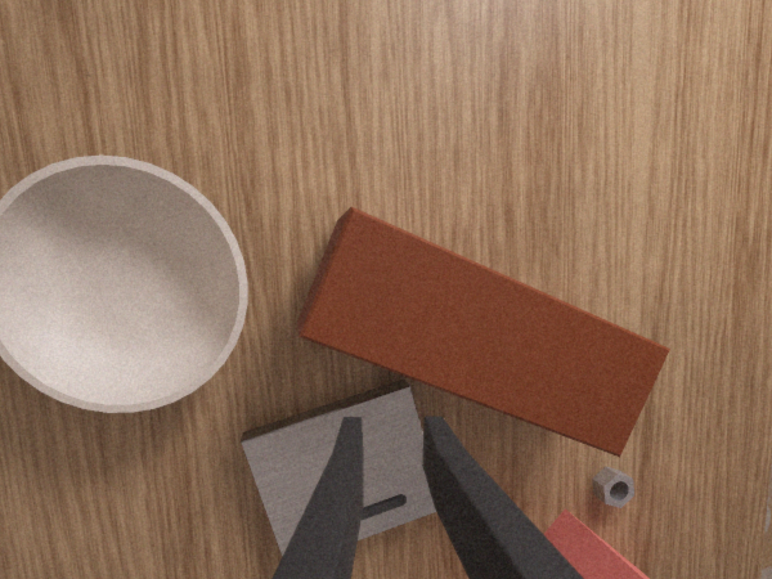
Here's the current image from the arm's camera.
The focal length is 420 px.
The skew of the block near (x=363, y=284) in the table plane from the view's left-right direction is 23 degrees.
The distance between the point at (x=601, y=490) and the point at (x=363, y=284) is 16.8 centimetres.
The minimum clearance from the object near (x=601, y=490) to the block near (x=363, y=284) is 4.0 centimetres.
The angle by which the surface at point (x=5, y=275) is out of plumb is 32 degrees.
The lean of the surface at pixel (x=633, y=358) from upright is 90 degrees.
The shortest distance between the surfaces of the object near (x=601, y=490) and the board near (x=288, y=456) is 8.2 centimetres.
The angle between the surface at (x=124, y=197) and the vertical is 48 degrees.
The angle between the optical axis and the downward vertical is 13 degrees.
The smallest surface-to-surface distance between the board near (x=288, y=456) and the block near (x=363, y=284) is 0.8 centimetres.
